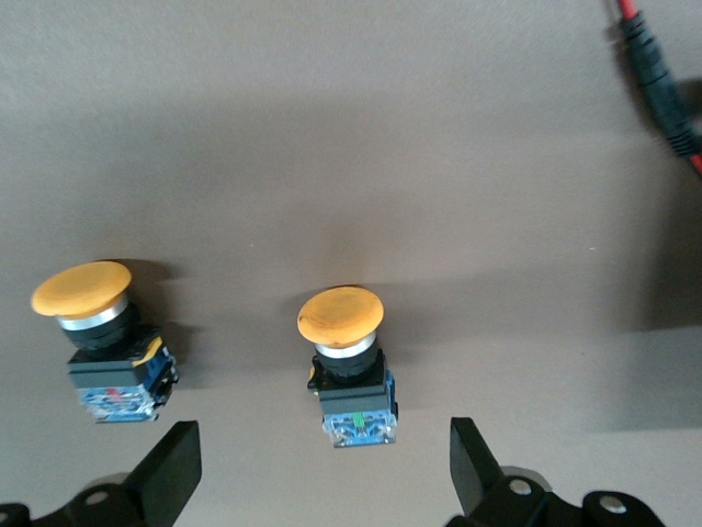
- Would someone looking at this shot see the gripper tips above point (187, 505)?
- Yes.
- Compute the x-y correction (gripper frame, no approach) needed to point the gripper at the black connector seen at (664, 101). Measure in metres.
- 0.128 m right, then 0.126 m up.
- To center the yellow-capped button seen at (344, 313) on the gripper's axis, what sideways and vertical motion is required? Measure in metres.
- 0.006 m right, then 0.041 m up.
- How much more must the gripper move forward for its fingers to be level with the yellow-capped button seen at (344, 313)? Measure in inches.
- 1.0 in.
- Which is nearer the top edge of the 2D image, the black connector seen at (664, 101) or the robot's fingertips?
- The black connector seen at (664, 101).
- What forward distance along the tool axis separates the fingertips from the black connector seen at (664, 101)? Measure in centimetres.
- 0.8 cm.
